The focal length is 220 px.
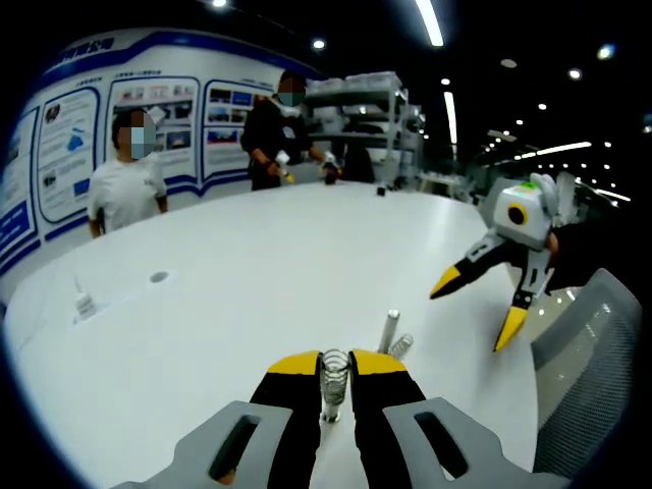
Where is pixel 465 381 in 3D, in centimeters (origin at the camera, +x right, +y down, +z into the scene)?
(14.5, 14.1, 16.7)

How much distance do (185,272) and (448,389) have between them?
44.0 centimetres

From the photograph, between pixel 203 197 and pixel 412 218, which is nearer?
pixel 412 218

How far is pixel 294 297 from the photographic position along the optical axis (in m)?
0.303

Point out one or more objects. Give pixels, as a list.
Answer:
- coiled steel spring (333, 376)

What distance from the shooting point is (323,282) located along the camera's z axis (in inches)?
13.59

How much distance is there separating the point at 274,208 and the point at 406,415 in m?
0.808

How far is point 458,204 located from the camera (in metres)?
1.236

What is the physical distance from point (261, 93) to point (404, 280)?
265.8 cm

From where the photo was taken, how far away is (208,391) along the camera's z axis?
0.150 m

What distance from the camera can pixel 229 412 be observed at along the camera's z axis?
49 mm

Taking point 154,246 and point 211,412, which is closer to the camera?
point 211,412

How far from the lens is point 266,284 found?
1.083 feet

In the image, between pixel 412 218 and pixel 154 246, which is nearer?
pixel 154 246

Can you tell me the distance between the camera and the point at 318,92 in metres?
2.196

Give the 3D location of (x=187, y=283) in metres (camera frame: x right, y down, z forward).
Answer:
(-0.241, 0.057, 0.307)

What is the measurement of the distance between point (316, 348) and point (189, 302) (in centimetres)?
20.1

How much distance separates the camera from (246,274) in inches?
13.90
